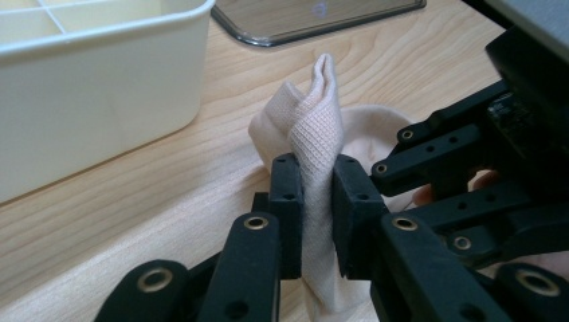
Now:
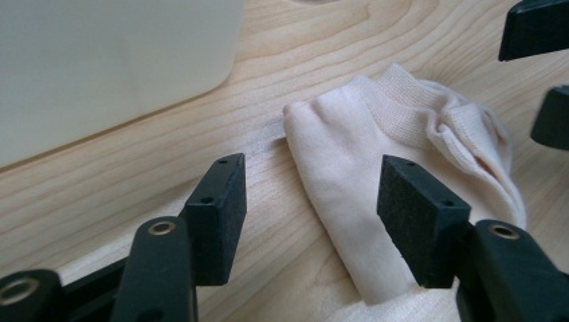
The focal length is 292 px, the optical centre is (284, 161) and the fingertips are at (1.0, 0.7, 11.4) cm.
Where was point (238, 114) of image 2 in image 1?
[205, 146]
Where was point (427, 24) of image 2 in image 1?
[364, 64]
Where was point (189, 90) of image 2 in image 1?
[164, 129]
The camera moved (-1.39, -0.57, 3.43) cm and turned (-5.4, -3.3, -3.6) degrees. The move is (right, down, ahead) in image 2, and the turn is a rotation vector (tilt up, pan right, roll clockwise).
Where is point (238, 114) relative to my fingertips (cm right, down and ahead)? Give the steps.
Match in image 1: (205, 146)
Lens distortion: small
Corrected for the turn = (205, 146) rotated by (5.4, 3.3, 3.6) degrees = (224, 114)
Parallax in x = 224 − 238 = -14 px
Pixels from centre = 224 − 284 = -60 px
Depth = (focal length × move right − pixels from centre × move ahead) ÷ parallax = (292 × (-1.39) − (-60) × 3.43) ÷ (-14) = (-405.88 − (-205.8)) ÷ (-14) = -200.08 ÷ (-14) = 14.3 cm
Right of the camera = (x − centre x) × depth ÷ focal length = (238 − 284) × 14.3 ÷ 292 = -2.3 cm
Down from the camera = (y − centre y) × depth ÷ focal length = (114 − 161) × 14.3 ÷ 292 = -2.3 cm
Offset = (right, down, depth) − fingertips = (-2.3, -2.3, 14.3) − (1.0, 0.7, 11.4) = (-3.3, -3.0, 2.9) cm
If I closed now, would that point be between the fingertips? no
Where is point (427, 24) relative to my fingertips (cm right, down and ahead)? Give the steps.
Match in image 1: (364, 64)
Lens distortion: small
Corrected for the turn = (364, 64) rotated by (5.4, 3.3, 3.6) degrees = (393, 36)
Parallax in x = 393 − 427 = -34 px
Pixels from centre = 393 − 284 = 109 px
Depth = (focal length × move right − pixels from centre × move ahead) ÷ parallax = (292 × (-1.39) − 109 × 3.43) ÷ (-34) = (-405.88 − 373.87) ÷ (-34) = -779.75 ÷ (-34) = 22.9 cm
Right of the camera = (x − centre x) × depth ÷ focal length = (427 − 284) × 22.9 ÷ 292 = 11.2 cm
Down from the camera = (y − centre y) × depth ÷ focal length = (24 − 161) × 22.9 ÷ 292 = -10.7 cm
Offset = (right, down, depth) − fingertips = (11.2, -10.7, 22.9) − (1.0, 0.7, 11.4) = (10.2, -11.4, 11.5) cm
If I closed now, would that point be between the fingertips? no
